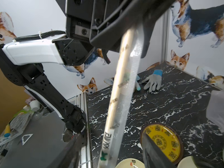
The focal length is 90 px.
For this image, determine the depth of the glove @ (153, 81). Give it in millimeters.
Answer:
About 627 mm from the camera.
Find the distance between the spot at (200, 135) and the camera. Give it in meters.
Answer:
I'd estimate 0.37 m.
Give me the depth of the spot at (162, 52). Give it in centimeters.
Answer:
I'd estimate 78 cm.
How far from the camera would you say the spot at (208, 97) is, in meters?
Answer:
Around 0.47 m.
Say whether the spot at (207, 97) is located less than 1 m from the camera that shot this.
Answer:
yes
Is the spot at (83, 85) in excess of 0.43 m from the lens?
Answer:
yes
